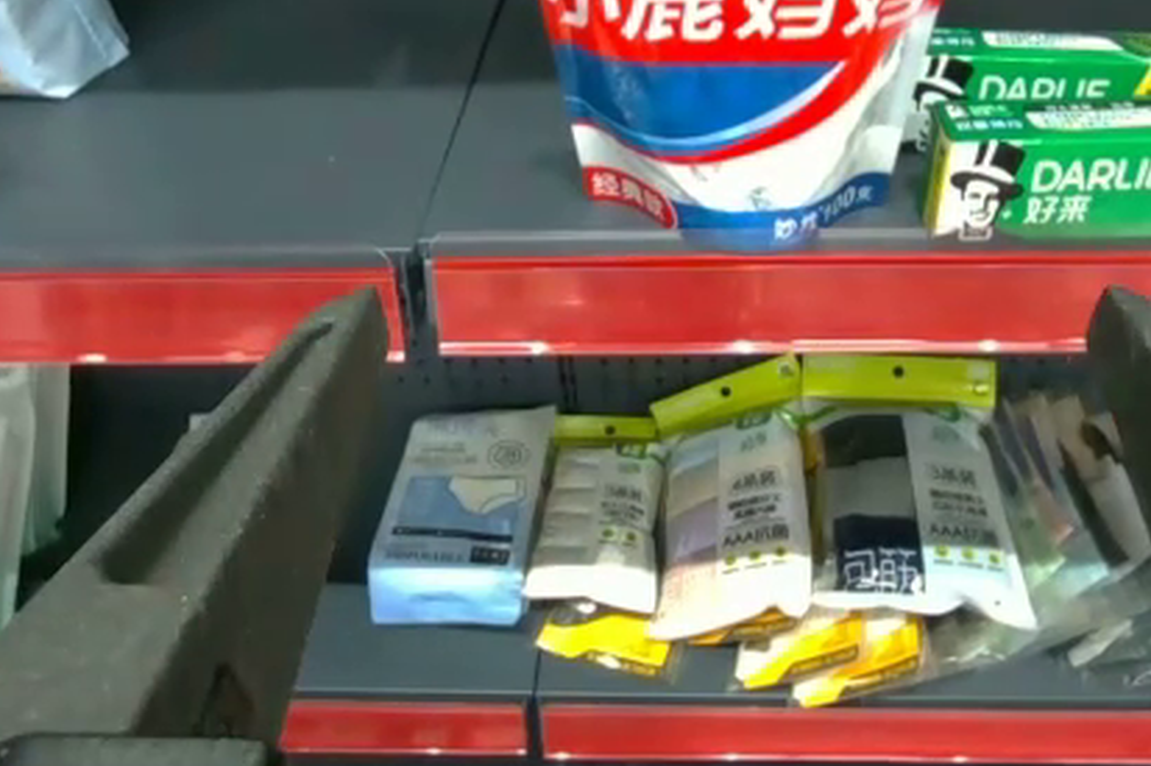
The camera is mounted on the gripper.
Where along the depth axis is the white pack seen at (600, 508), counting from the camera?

The camera is 74.1 centimetres from the white pack seen at (600, 508).

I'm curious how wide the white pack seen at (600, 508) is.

It's about 9.0 centimetres across.

